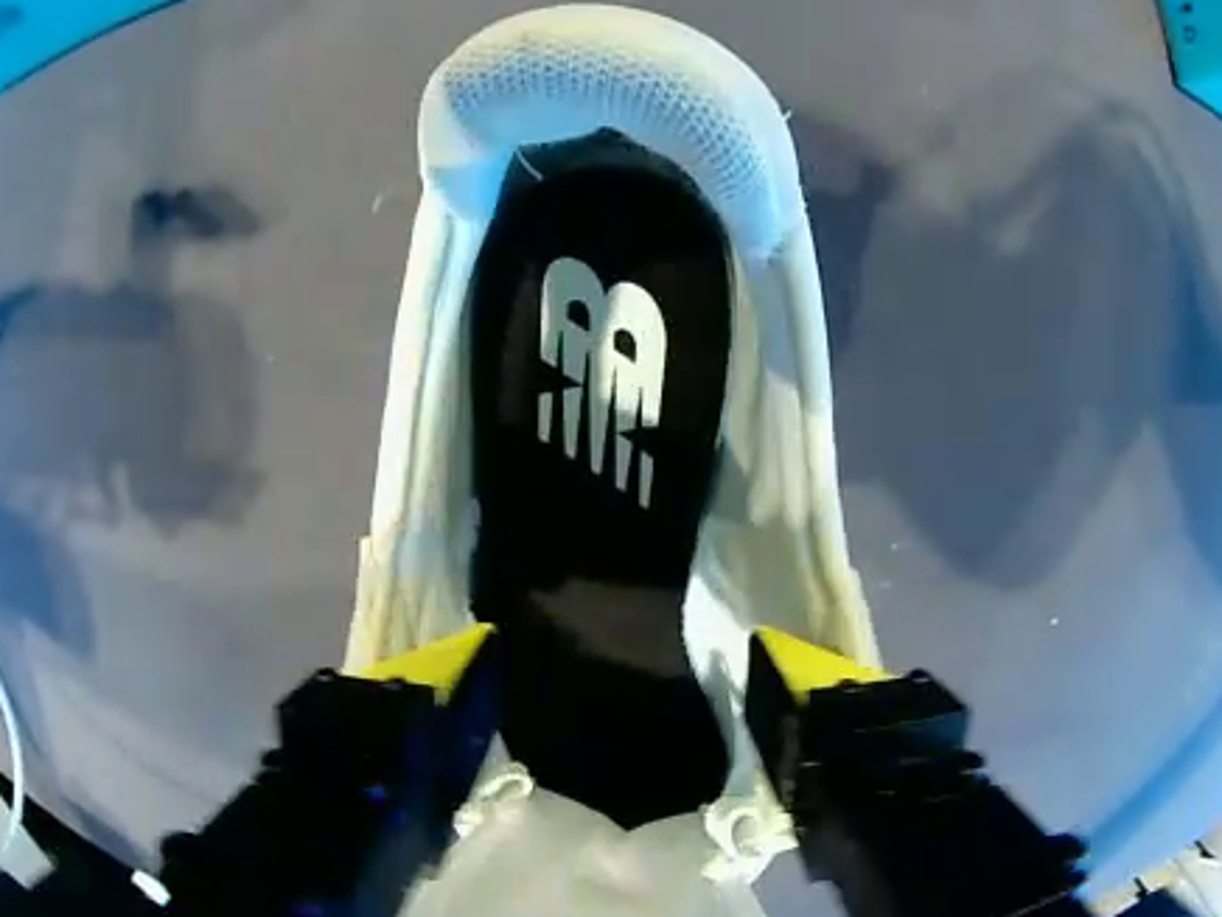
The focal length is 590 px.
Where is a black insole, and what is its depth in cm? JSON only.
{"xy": [601, 279], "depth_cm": 12.9}
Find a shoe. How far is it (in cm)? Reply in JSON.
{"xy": [606, 469], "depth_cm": 14.2}
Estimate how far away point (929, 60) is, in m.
0.152
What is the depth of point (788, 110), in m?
0.158
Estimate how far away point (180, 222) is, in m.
0.164
